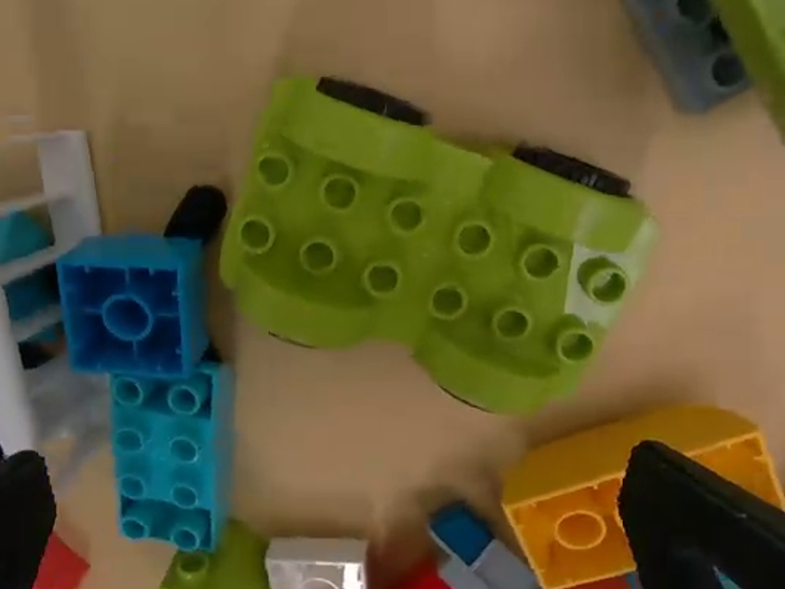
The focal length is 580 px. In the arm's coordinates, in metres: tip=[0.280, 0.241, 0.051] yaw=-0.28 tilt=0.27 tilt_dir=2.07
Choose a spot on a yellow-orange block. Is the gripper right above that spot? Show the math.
Yellow-orange block: pixel (604, 465)
Going straight down, the gripper lands at: (372, 348)
Error right in the image ≈ 0.063 m
Error up in the image ≈ -0.033 m
Image right, in the arm's axes = (cos(yaw), sin(yaw)) = (cos(-0.28), sin(-0.28)) = (0.961, -0.276)
Image up, in the arm's axes = (-sin(yaw), cos(yaw)) = (0.276, 0.961)
Move = error right × image right + error up × image up = 0.063 × (0.961, -0.276) + (-0.033) × (0.276, 0.961) = (0.051, -0.049) m
New position = tip + move = (0.280, 0.241) + (0.051, -0.049) = (0.331, 0.192) m
Length of the move = √(0.051² + (-0.049)²) = 0.071 m
Lined up (within 0.02 m)? 0.071 ≥ 0.02, so no
